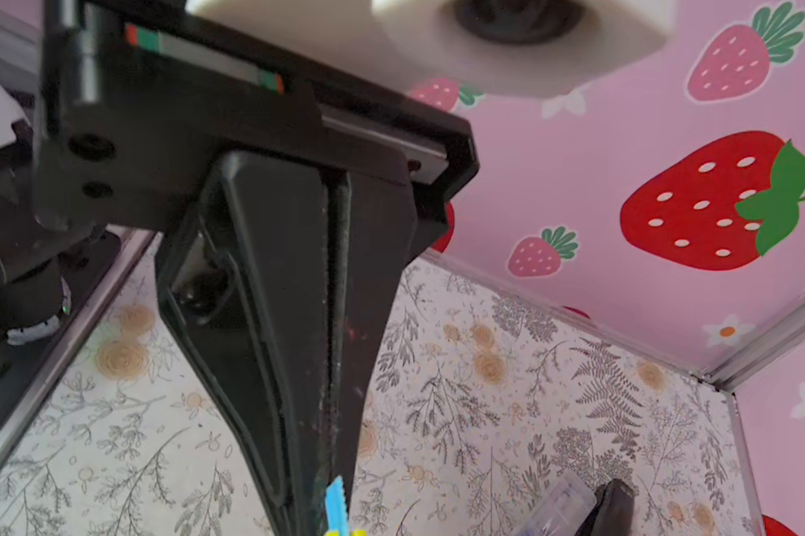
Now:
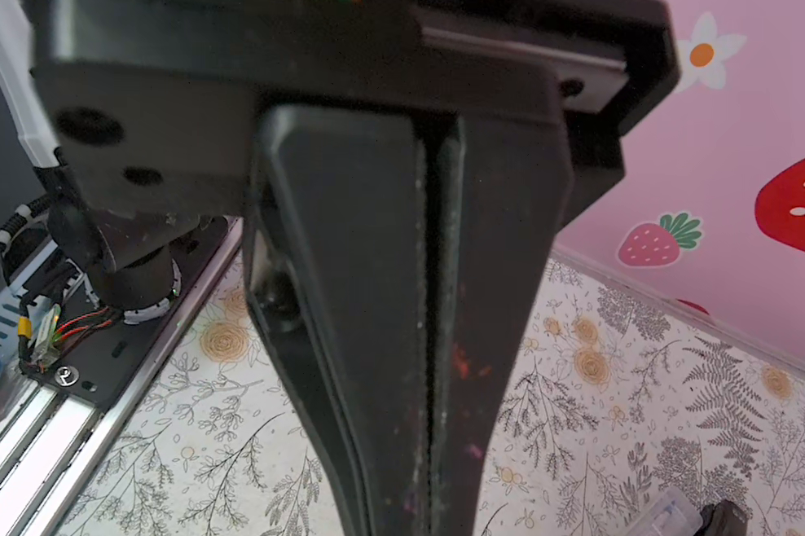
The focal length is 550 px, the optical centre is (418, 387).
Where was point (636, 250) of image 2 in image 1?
[523, 262]
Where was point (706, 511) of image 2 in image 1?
[599, 491]
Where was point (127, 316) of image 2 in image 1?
[11, 336]
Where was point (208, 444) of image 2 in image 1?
[108, 464]
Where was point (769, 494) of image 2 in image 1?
[651, 472]
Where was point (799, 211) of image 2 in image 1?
[656, 222]
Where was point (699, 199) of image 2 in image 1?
[573, 214]
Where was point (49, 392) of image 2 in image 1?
out of view
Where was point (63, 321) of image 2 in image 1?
out of view
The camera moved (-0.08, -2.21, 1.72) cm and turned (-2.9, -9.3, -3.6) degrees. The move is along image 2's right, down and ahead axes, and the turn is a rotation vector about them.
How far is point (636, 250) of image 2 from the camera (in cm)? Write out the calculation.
Same point in image 1: (523, 262)
Lens distortion: small, but non-square pixels can throw off triangulation
Estimated depth ~ 65.7 cm
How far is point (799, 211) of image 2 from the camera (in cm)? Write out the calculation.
Same point in image 1: (656, 222)
Lens distortion: small, but non-square pixels can throw off triangulation
Estimated depth ~ 56.3 cm
